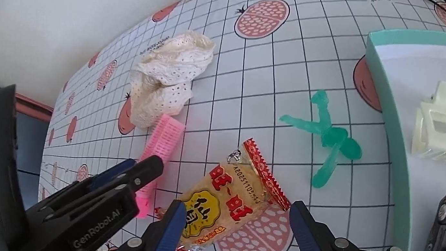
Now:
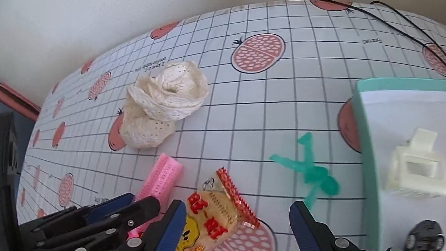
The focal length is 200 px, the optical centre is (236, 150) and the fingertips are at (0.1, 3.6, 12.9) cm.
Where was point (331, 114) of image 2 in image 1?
[346, 72]
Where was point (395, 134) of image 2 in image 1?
[416, 92]
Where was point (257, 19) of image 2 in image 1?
out of view
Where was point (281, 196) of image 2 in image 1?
[298, 164]
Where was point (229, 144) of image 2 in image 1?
[238, 112]
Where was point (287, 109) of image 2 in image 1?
[297, 70]
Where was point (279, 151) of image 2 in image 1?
[291, 112]
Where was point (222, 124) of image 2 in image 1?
[230, 92]
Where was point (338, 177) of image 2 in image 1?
[359, 139]
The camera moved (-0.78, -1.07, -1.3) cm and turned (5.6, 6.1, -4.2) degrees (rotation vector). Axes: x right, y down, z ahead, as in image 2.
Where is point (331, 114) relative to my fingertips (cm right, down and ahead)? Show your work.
In image 1: (346, 72)
Lens distortion: too large to triangulate
Depth ≈ 15.7 cm
Right of the camera ≈ 8.3 cm
Down from the camera ≈ -3.1 cm
From the fingertips = (right, down, depth) − fingertips = (8.3, -3.1, 15.7) − (0.1, 3.6, 12.9) = (8.2, -6.7, 2.8) cm
Between the fingers? no
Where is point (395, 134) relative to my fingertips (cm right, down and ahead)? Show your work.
In image 1: (416, 92)
Lens distortion: too large to triangulate
Depth ≈ 12.8 cm
Right of the camera ≈ 13.5 cm
Down from the camera ≈ -1.3 cm
From the fingertips = (right, down, depth) − fingertips = (13.5, -1.3, 12.8) − (0.1, 3.6, 12.9) = (13.4, -4.9, -0.1) cm
Between the fingers? no
